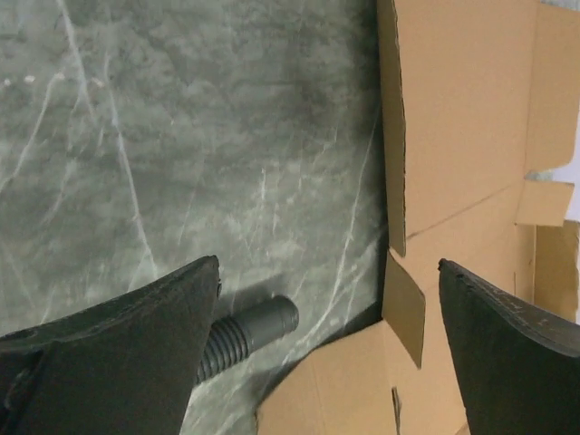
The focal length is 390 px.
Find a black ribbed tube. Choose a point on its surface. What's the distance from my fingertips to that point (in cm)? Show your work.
Where the fingertips would meet: at (327, 266), depth: about 14.9 cm
Black ribbed tube: at (255, 326), depth: about 20.3 cm
Ahead = object depth - fingertip depth = 20.3 - 14.9 = 5.4 cm
Right of the fingertips: about -4.0 cm
Down from the fingertips: about 3.8 cm
Distance = sqrt(ahead^2 + right^2 + down^2) = sqrt(5.4^2 + (-4.0)^2 + 3.8^2) = 7.7 cm
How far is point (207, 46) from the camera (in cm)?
17.3
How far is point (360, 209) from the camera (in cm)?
27.0
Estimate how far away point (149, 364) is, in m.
0.10
